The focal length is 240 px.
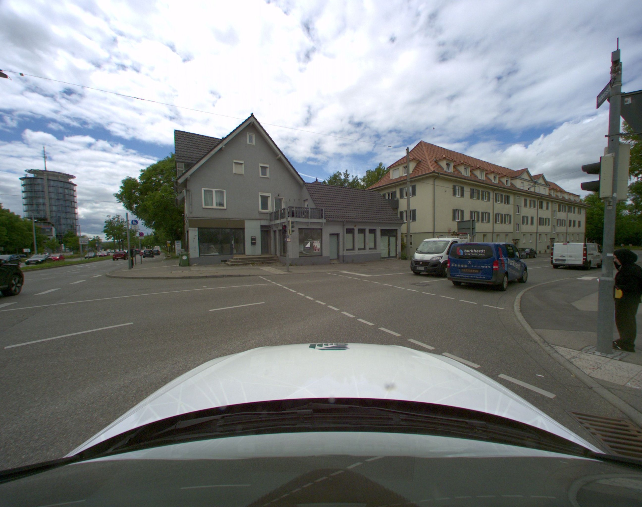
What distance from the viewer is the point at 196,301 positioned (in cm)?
699

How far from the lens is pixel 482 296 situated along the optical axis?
321 inches

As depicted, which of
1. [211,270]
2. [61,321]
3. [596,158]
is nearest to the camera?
[596,158]

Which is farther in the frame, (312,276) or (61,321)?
(312,276)

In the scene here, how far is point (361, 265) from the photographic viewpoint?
19.3m

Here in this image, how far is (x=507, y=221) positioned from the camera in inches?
1396

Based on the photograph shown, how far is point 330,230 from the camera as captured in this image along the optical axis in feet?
63.8

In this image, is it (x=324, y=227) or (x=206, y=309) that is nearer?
(x=206, y=309)

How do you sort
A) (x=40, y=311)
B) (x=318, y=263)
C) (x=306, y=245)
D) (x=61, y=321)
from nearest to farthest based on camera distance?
(x=61, y=321), (x=40, y=311), (x=318, y=263), (x=306, y=245)

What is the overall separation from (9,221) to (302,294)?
102902 millimetres

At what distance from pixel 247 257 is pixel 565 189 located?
76.6m

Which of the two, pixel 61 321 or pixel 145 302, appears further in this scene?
pixel 145 302

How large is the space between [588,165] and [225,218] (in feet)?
64.2

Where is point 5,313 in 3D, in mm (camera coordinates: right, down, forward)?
(-7708, 1451, 5793)

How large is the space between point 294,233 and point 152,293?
10.6 meters

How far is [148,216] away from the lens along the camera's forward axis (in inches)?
1187

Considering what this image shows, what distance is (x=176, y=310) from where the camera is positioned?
5.98 metres

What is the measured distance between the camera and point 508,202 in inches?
1412

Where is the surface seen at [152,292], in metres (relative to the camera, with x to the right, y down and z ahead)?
(-6.02, 1.38, 8.37)

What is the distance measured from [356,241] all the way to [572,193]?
204ft

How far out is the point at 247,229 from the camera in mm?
20001

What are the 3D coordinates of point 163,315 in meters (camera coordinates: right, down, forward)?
(-3.69, 1.43, 5.49)

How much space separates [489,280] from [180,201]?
93.5 ft
